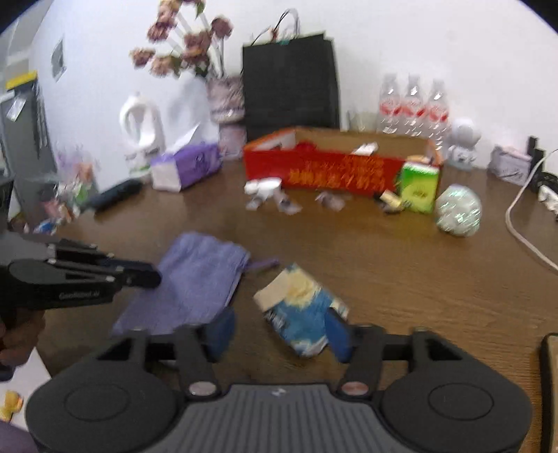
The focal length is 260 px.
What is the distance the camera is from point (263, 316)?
207 mm

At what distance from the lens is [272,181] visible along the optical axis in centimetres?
41.4

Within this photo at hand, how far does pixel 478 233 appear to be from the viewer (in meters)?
0.271

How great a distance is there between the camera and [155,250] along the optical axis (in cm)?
30.7

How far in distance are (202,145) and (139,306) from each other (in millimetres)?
398

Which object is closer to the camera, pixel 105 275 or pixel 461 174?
pixel 105 275

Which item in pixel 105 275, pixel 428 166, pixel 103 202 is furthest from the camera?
pixel 103 202

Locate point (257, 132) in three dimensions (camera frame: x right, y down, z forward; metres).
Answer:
(-0.064, -0.325, 0.658)

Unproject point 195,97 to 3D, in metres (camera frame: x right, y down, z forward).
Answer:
(-0.317, -0.572, 0.805)

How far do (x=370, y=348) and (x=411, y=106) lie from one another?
0.639 metres

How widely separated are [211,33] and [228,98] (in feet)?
0.689

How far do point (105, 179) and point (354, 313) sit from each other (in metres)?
1.795

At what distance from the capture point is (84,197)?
1394 millimetres

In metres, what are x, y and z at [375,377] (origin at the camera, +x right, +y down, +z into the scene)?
(0.025, 0.034, 0.060)

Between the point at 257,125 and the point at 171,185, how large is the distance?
0.312 m

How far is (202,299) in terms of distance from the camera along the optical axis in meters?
0.222

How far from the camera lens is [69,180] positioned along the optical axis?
4.593 ft

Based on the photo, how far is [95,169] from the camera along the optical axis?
1.402 meters

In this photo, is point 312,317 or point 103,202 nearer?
point 312,317

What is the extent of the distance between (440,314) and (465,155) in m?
0.534

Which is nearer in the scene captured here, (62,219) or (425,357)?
(425,357)

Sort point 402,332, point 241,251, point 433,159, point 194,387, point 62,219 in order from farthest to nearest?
point 62,219 → point 433,159 → point 241,251 → point 402,332 → point 194,387

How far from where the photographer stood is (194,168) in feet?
1.601
